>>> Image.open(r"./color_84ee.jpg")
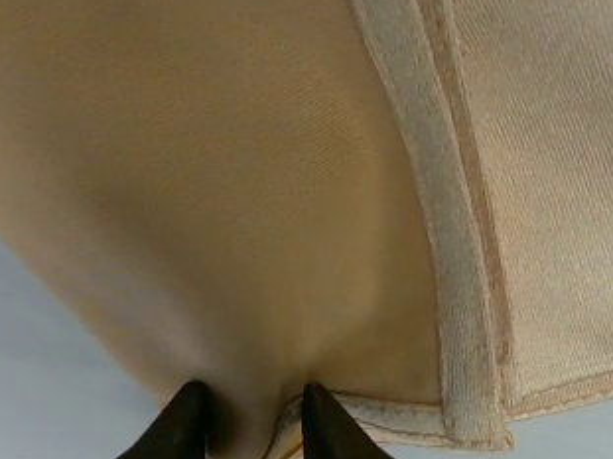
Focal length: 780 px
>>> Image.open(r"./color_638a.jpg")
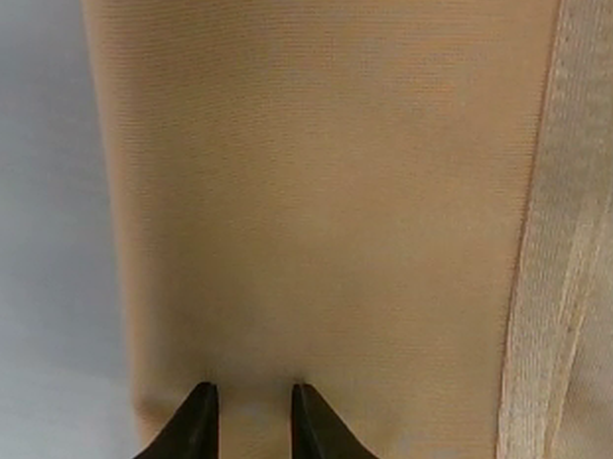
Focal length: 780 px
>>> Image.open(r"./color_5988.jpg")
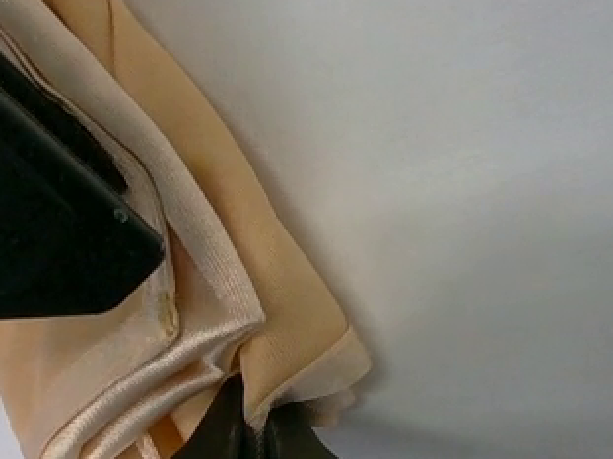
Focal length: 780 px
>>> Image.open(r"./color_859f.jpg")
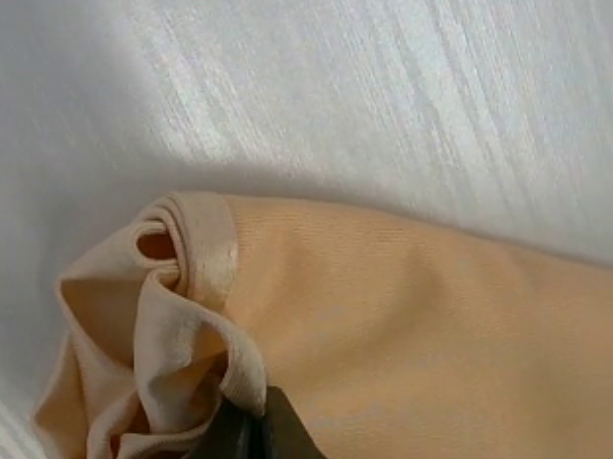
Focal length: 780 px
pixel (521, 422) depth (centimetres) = 16.8
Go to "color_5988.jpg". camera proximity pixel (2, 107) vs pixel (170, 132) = pixel (2, 107)
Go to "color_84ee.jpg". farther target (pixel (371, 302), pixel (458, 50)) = pixel (371, 302)
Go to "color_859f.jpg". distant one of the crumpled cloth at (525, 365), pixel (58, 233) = crumpled cloth at (525, 365)
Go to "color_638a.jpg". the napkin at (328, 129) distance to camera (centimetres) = 12.2
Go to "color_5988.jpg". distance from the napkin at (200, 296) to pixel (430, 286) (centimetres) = 4.1
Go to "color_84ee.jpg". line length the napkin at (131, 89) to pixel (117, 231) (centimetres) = 2.4
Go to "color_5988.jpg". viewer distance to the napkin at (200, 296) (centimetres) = 13.8
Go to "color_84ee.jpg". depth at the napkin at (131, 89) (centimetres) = 11.2
